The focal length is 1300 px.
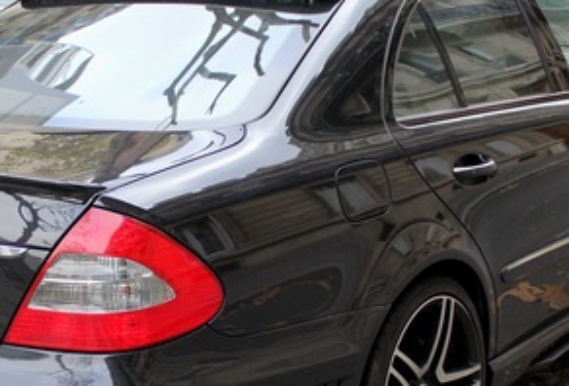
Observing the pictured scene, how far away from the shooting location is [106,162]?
123 inches

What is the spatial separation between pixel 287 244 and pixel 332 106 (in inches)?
19.9

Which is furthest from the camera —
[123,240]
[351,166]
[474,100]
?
[474,100]

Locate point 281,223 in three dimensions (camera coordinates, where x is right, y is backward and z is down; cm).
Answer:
(-1, -321, 7)

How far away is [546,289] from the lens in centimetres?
442

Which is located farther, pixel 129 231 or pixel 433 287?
pixel 433 287

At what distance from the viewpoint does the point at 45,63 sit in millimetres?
3868

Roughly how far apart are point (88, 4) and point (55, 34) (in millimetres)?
168

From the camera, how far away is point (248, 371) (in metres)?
3.08

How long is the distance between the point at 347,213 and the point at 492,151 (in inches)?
32.6

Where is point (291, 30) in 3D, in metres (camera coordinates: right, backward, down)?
(0.02, -3.68, -0.46)

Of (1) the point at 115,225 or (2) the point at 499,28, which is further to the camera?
(2) the point at 499,28

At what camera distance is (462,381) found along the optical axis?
3.98 meters

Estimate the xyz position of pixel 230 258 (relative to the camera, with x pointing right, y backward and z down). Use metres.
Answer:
(-0.13, -3.06, 0.15)

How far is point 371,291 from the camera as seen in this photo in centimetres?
343

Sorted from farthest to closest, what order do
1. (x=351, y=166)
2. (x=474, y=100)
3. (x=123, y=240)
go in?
(x=474, y=100) → (x=351, y=166) → (x=123, y=240)

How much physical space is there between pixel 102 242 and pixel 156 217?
5.5 inches

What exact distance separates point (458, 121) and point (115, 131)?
1.13 meters

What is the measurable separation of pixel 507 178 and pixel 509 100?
313 millimetres

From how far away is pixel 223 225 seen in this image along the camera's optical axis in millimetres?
3075

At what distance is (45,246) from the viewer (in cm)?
291

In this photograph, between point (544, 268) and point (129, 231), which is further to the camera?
point (544, 268)

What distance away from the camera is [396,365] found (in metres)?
3.65
